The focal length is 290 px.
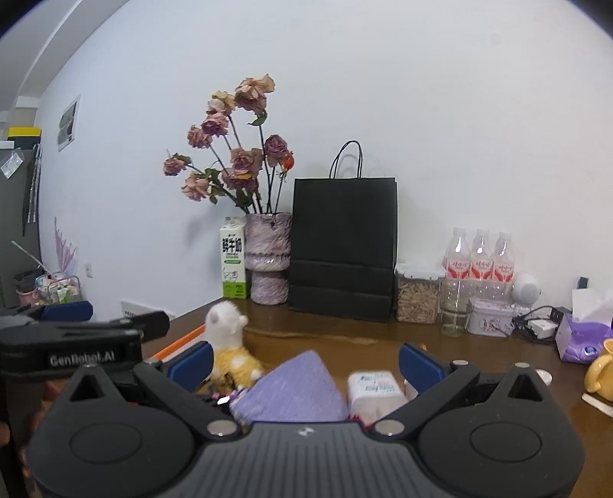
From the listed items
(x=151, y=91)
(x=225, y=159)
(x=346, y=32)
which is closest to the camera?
(x=346, y=32)

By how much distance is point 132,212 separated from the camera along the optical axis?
3.500ft

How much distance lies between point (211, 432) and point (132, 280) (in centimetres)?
135.0

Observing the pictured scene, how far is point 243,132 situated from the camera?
80.3 cm

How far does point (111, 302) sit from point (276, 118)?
1.251 m

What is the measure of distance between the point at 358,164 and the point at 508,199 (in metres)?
0.408

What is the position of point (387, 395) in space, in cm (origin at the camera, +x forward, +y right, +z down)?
(29.8, 9.1, 13.7)

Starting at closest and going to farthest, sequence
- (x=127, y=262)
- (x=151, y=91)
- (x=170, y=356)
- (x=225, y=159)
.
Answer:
(x=170, y=356) → (x=225, y=159) → (x=151, y=91) → (x=127, y=262)

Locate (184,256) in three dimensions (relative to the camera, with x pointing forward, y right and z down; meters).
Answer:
(0.987, -0.452, -0.074)

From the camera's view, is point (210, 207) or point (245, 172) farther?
point (210, 207)

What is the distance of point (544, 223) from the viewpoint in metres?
0.538

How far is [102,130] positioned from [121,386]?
1.652 m

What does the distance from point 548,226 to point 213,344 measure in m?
0.805

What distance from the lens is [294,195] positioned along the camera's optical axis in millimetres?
680

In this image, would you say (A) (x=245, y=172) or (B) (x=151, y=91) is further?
(B) (x=151, y=91)

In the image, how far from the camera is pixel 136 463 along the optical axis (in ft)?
0.124

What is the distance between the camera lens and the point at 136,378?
0.243 ft

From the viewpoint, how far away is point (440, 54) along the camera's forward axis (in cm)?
53.7

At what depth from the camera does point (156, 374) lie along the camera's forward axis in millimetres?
76

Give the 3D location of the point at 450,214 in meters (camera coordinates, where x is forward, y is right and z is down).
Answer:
(0.639, 0.359, -0.155)

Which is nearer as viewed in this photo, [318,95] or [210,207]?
[318,95]

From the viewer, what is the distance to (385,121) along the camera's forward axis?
0.647 meters

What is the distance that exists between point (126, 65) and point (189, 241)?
1.098 meters
